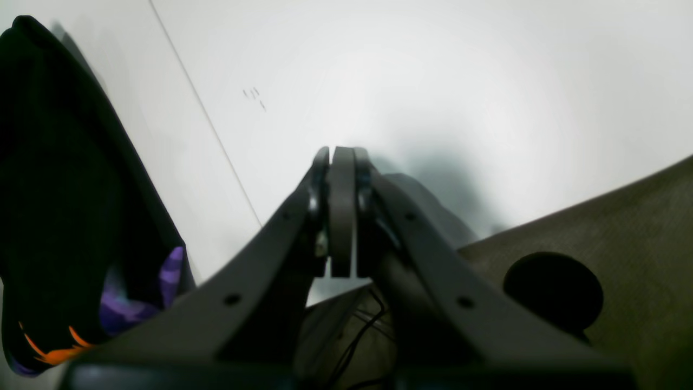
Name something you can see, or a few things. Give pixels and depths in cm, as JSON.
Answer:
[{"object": "shirt", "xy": [65, 189], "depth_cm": 21.6}]

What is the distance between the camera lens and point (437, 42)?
0.441ft

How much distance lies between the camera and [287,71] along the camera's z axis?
6.27 inches

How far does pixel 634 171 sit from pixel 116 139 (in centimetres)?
29.4

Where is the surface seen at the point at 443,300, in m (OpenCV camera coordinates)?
(0.019, 0.021, 0.058)

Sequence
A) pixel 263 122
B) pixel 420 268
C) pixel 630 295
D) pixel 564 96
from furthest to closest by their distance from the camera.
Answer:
1. pixel 630 295
2. pixel 263 122
3. pixel 564 96
4. pixel 420 268

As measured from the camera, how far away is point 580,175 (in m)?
0.123

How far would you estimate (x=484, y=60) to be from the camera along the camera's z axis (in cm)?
12.9

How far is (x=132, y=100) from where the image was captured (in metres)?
0.199

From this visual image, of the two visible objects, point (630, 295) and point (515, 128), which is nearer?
point (515, 128)

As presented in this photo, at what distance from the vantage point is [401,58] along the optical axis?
0.140 m

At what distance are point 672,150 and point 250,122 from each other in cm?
19.2

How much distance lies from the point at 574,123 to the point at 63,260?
1.086 ft

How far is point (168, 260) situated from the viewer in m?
0.204

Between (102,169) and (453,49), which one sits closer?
(453,49)

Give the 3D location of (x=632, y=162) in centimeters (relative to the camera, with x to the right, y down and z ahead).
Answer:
(11.4, -1.3, 11.8)

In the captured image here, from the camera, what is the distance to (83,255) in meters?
0.214

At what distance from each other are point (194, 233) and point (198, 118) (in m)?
0.075
